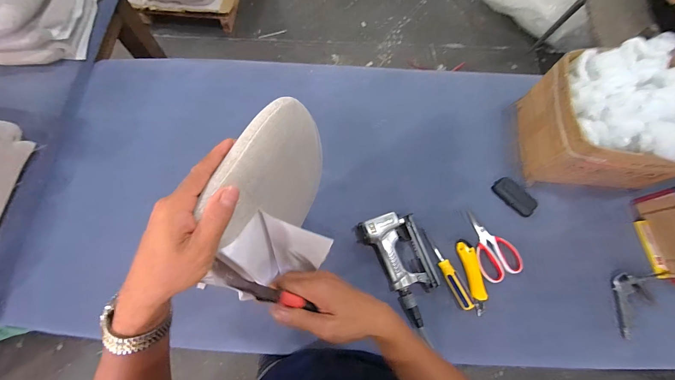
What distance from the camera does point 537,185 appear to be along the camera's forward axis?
724mm

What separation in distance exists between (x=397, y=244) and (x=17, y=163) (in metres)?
0.900

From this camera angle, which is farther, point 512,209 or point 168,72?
point 168,72

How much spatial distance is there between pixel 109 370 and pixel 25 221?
2.226ft

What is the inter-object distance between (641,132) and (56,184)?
4.246 ft

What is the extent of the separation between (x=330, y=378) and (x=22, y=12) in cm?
100.8

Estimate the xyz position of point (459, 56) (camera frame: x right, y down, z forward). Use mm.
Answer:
(764, -833, 1826)

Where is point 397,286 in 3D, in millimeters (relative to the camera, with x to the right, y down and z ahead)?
(134, 217, 653)

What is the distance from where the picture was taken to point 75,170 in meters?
0.732

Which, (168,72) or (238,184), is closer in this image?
(238,184)

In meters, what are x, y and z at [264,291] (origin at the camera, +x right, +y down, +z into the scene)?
(-0.077, 0.109, 0.312)

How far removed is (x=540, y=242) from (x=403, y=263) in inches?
14.10

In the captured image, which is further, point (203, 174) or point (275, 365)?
point (275, 365)

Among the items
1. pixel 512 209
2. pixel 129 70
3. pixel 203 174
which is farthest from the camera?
pixel 129 70

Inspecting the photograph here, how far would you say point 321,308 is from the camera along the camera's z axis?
1.077 ft

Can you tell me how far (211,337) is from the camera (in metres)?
0.621

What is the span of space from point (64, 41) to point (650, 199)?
1.530m

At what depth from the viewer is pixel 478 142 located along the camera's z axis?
2.501 feet

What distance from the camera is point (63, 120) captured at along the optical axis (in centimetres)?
74.6

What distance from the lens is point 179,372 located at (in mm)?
1240

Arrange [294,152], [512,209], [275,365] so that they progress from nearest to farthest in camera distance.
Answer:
[294,152] < [275,365] < [512,209]

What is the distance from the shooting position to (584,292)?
0.687 meters

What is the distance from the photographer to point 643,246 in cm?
70.7
